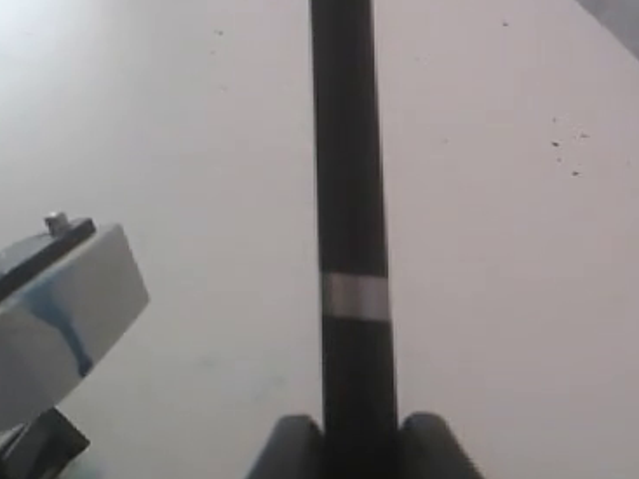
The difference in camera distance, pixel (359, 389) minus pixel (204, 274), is -240 millimetres.
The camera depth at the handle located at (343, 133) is 120 millimetres.
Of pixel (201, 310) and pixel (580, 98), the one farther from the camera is pixel (580, 98).
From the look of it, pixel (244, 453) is 297 millimetres from the camera.
